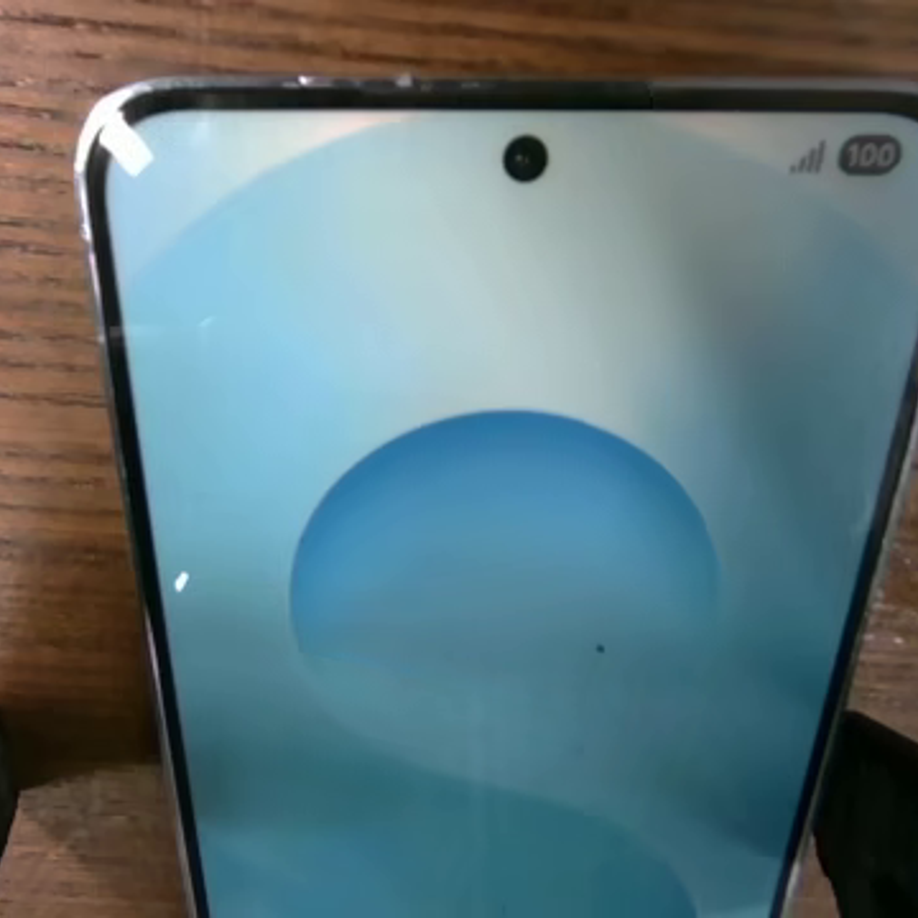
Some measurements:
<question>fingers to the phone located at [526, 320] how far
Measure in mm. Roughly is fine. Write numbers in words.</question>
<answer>Fifty-two millimetres</answer>
